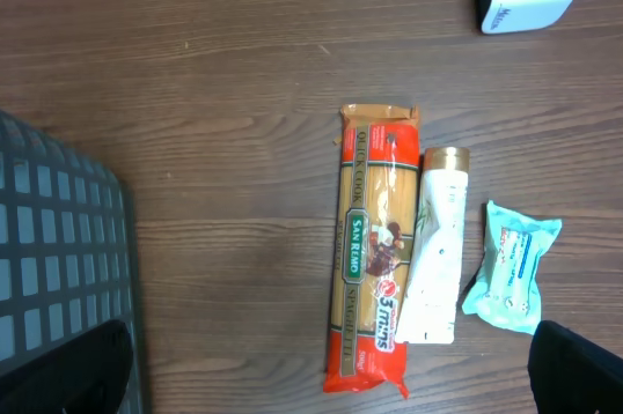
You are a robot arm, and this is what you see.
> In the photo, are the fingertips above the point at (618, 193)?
no
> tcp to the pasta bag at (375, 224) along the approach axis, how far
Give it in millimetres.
roughly 283mm
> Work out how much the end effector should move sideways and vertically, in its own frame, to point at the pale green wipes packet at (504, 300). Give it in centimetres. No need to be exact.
right: 19cm / down: 19cm
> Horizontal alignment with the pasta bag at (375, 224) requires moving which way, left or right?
right
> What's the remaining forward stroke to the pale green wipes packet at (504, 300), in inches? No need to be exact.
roughly 10in
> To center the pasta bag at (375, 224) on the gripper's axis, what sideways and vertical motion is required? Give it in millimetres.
right: 55mm / down: 120mm
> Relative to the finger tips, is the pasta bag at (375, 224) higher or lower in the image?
higher
